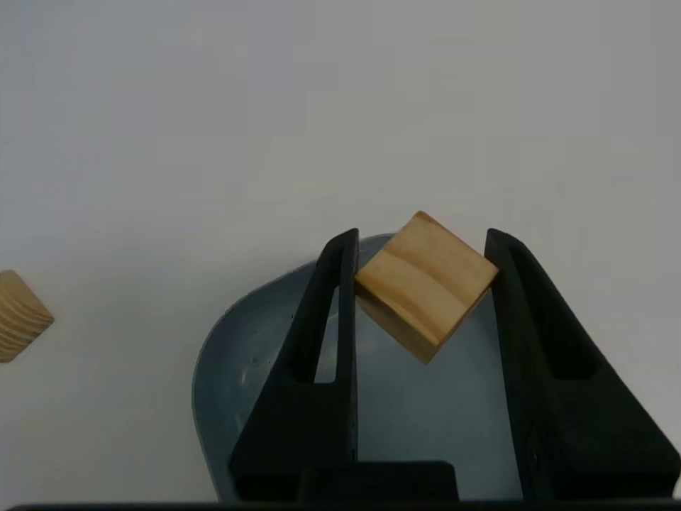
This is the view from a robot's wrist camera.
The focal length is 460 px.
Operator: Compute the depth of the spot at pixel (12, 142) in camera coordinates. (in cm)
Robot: 28.0 cm.
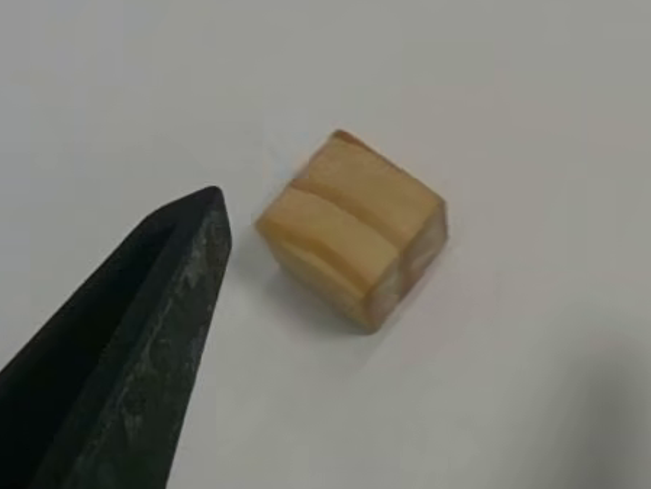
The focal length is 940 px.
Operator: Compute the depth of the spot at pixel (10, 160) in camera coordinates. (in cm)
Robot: 21.9 cm.
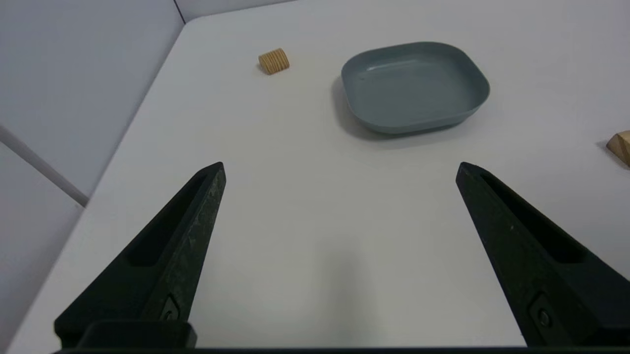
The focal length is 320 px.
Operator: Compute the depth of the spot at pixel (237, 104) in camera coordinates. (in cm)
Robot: 38.0 cm.
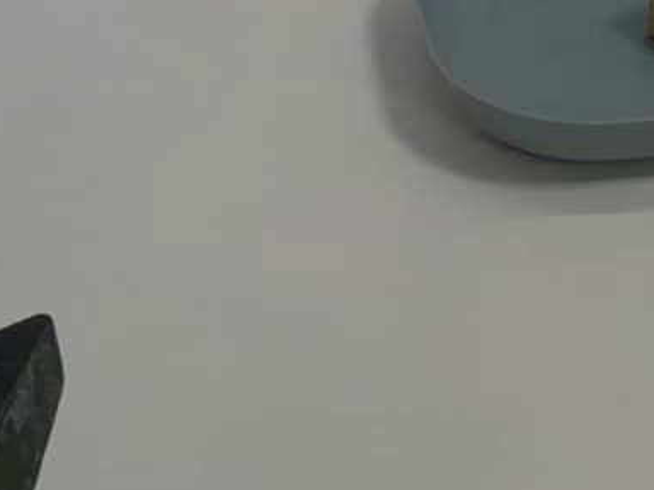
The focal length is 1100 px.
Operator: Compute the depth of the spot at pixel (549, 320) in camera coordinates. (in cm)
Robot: 25.3 cm.
